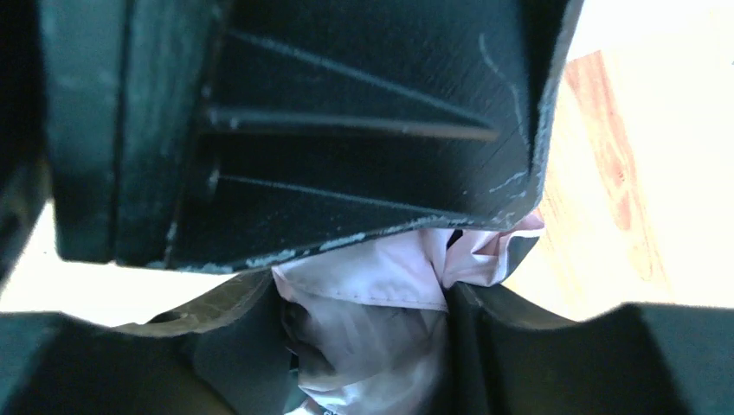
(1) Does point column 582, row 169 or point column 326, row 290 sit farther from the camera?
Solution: Looks like point column 582, row 169.
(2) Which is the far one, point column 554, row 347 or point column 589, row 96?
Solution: Point column 589, row 96 lies farther out.
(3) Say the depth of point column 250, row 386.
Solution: About 7.6cm.
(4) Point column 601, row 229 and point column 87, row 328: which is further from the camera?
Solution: It's point column 601, row 229.
